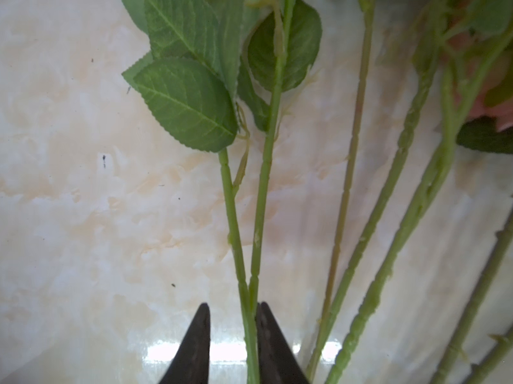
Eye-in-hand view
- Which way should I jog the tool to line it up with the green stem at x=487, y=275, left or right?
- right
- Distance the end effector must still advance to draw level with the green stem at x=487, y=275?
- 24 mm
